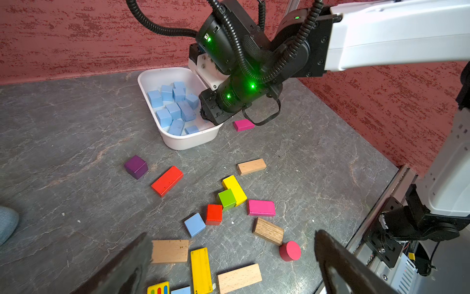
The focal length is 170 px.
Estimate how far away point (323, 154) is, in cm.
53.2
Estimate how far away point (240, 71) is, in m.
0.24
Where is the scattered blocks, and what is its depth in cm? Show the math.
Pixel: (229, 198)
Opposite edges: (224, 191), (230, 208)
Size in pixels = √((230 - 224)² + (208 - 191)²) = 18 px
Real size ≈ 3.5 cm
Distance from the camera = focal length × real size / size in pixels = 170 × 3.5 / 18 = 33.1 cm
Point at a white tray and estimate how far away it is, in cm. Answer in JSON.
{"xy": [178, 145], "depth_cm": 38.1}
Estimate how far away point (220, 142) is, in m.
0.46
